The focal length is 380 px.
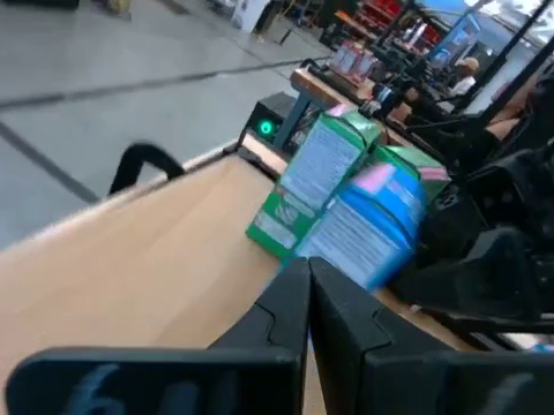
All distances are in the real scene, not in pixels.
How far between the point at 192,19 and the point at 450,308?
493.2 cm

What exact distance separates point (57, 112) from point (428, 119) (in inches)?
73.03

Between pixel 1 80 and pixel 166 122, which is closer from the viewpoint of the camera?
pixel 1 80

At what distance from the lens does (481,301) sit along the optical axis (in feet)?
0.76

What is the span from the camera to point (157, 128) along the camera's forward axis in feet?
7.54

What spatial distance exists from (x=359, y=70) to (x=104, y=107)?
147.0 centimetres

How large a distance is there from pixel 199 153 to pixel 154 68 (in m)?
1.07

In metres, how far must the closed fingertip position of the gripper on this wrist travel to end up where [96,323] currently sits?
0.14

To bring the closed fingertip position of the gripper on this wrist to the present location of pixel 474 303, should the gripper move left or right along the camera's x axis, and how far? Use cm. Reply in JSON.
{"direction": "right", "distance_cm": 11.4}

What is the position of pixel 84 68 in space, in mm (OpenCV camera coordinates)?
(-1238, -895, 2397)

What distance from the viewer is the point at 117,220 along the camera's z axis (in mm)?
259

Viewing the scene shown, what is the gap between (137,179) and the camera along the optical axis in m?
0.56

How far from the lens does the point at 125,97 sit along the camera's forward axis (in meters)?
2.38

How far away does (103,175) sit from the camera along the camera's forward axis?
5.743ft

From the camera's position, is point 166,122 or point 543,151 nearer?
point 543,151

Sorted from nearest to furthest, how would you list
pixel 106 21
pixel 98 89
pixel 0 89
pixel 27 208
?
pixel 27 208
pixel 0 89
pixel 98 89
pixel 106 21

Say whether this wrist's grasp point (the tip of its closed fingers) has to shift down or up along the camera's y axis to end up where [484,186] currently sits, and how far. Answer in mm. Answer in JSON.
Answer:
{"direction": "up", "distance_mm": 36}

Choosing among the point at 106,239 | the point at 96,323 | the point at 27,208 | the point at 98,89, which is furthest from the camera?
the point at 98,89

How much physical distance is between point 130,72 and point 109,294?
282.7 cm

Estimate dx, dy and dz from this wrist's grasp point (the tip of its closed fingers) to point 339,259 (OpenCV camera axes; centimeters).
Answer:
(2.7, 1.1, 11.2)

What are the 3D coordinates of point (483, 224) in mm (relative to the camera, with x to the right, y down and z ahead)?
(161, 13, 290)

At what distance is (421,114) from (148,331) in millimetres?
1730

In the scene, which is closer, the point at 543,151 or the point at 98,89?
the point at 543,151

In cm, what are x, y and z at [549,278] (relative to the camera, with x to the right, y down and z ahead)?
(16.3, 4.3, 22.1)

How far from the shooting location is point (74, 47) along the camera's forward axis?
2.53 metres

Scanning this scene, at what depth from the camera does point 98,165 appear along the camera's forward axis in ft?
5.88

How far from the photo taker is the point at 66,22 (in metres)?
2.75
